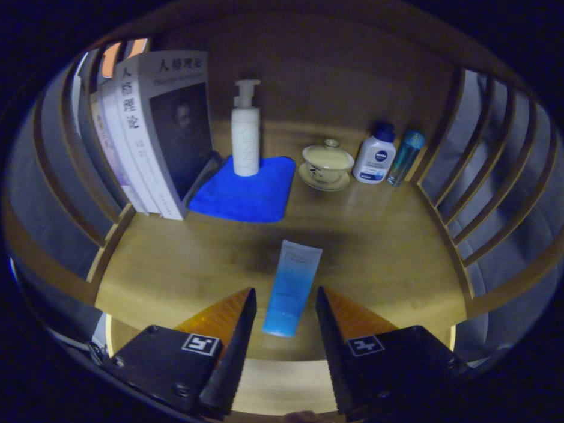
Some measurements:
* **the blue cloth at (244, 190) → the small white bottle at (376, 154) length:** 0.21 m
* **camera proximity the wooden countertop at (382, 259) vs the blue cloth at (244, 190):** The wooden countertop
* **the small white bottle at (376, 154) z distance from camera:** 0.26 m
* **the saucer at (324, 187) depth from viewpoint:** 0.28 m
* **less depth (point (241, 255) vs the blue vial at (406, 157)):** Point (241, 255)
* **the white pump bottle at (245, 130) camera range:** 0.23 m
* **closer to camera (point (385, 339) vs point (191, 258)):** Point (385, 339)
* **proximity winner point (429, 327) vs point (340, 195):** Point (429, 327)
